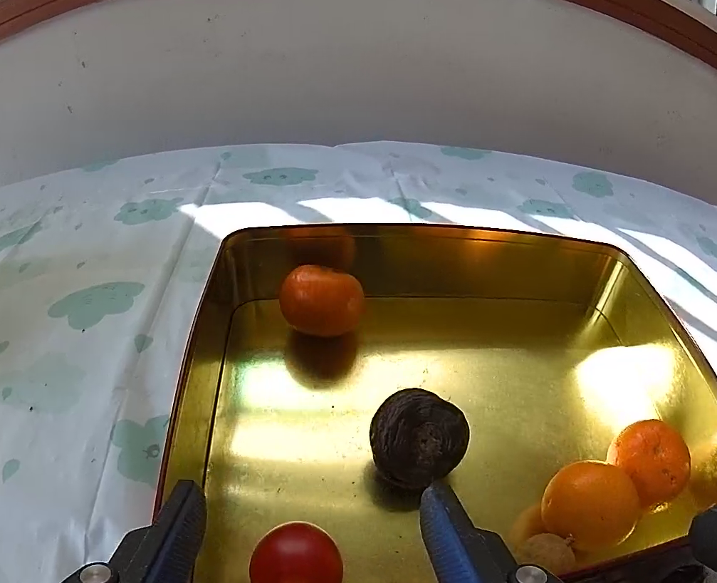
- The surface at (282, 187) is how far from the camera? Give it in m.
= 0.374
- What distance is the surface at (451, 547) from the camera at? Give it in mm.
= 85
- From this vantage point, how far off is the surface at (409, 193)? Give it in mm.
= 372
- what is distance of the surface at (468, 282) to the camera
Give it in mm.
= 253
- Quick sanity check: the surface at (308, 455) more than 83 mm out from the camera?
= Yes.
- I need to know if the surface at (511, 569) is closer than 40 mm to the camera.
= No.
